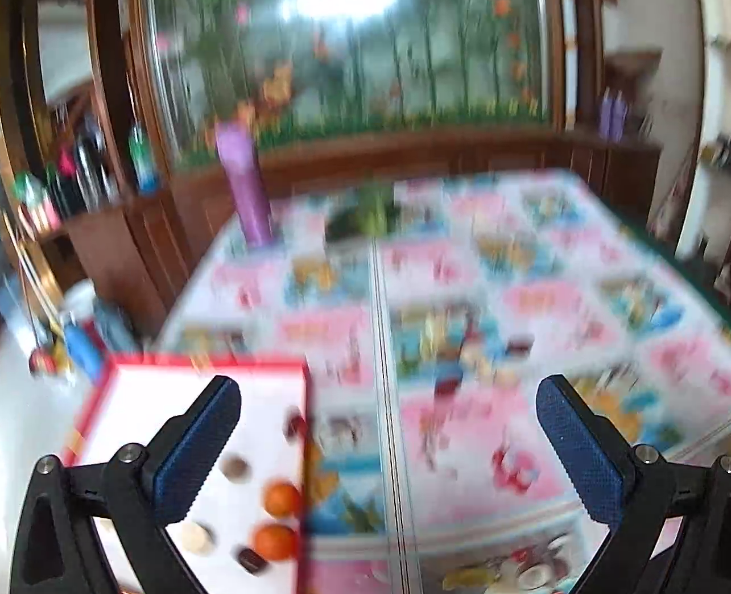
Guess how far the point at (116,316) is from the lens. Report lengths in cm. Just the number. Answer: 137.1
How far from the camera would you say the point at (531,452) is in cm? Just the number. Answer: 25.9
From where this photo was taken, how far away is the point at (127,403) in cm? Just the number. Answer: 33.2
